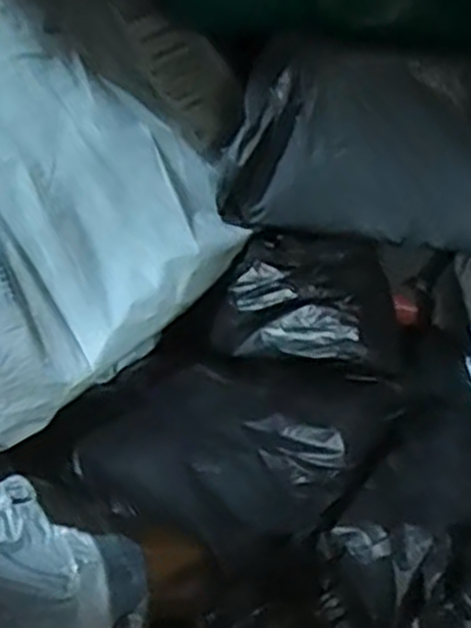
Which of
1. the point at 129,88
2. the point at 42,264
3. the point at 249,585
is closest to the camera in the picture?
the point at 42,264

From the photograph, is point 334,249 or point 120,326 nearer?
point 120,326

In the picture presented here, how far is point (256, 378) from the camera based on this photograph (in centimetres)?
56.5

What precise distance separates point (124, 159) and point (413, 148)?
0.191 metres

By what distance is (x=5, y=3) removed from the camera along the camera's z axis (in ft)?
1.758

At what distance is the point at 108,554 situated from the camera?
564 mm

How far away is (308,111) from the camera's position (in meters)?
0.549

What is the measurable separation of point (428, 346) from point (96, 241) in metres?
0.299

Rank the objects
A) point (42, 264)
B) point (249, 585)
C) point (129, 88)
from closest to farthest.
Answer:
point (42, 264) → point (249, 585) → point (129, 88)

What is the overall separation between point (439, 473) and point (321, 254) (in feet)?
0.581

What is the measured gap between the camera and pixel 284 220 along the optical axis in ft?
1.930

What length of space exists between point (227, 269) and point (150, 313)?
80mm

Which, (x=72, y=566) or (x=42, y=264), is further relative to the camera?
(x=72, y=566)

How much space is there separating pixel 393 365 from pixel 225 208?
0.519 ft

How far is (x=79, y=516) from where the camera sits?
56.0 cm

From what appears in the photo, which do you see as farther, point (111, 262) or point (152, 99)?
point (152, 99)

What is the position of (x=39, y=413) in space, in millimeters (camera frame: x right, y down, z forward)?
(-117, 59, 473)

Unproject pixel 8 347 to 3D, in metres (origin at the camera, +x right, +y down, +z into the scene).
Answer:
(-0.129, 0.018, 0.453)

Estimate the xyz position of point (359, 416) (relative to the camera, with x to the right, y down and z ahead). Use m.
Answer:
(0.081, 0.068, 0.540)

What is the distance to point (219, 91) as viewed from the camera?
2.126ft

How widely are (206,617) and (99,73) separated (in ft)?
1.268

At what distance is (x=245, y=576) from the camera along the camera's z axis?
21.51 inches

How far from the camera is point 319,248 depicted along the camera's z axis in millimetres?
579
